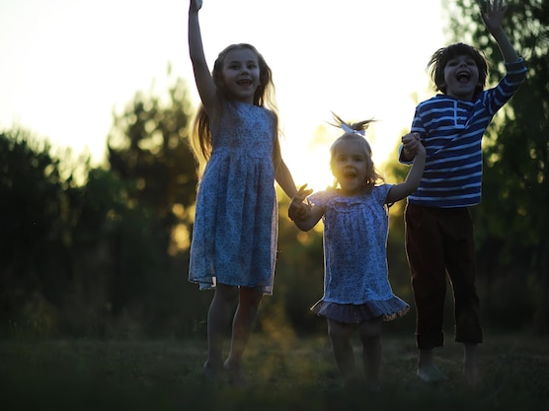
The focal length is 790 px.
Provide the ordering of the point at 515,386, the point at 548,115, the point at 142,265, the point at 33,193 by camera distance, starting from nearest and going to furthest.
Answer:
the point at 515,386, the point at 548,115, the point at 33,193, the point at 142,265

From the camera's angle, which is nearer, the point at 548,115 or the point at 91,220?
the point at 548,115

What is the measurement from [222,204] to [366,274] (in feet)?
3.10

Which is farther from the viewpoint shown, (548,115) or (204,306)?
(204,306)

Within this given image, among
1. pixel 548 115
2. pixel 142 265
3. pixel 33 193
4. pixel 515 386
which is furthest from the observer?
pixel 142 265

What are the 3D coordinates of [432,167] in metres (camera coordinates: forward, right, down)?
(5.02, 1.01, -0.25)

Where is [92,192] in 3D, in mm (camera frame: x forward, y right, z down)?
(13841, -3183, -224)

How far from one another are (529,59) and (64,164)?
25.5 ft

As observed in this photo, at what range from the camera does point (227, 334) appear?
12.1 metres

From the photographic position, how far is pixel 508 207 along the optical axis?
11.3 metres

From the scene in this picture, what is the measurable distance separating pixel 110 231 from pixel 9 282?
3.75m

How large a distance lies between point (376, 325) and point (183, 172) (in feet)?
76.0

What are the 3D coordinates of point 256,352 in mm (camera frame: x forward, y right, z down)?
(6681, -154, 1243)

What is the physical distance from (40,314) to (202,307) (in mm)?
3872

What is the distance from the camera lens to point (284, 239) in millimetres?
24029

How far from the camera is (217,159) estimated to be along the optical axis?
4722 millimetres

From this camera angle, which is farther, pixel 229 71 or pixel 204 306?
pixel 204 306

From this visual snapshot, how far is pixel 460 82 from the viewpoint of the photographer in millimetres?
5122

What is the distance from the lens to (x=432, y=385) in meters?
4.33

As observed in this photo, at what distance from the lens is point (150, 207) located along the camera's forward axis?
985 inches

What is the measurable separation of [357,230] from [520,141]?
666cm

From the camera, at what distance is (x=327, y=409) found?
3.01 metres

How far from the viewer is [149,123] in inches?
1051
